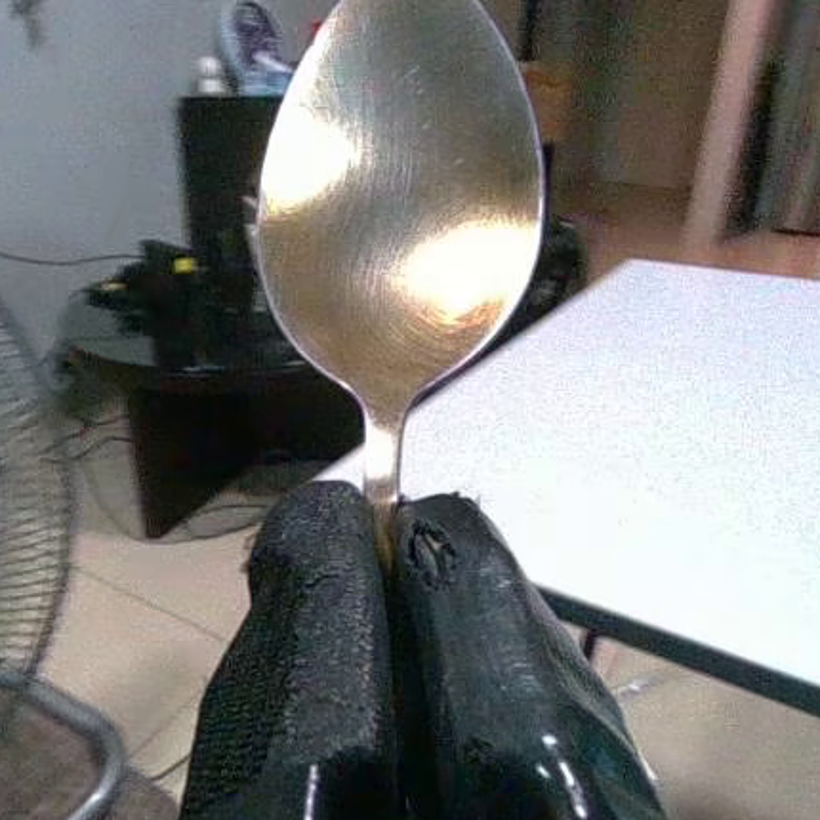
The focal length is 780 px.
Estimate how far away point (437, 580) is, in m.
0.074
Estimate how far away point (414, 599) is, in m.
0.075
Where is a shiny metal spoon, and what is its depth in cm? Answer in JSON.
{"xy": [399, 218], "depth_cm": 11.3}
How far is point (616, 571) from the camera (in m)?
0.385
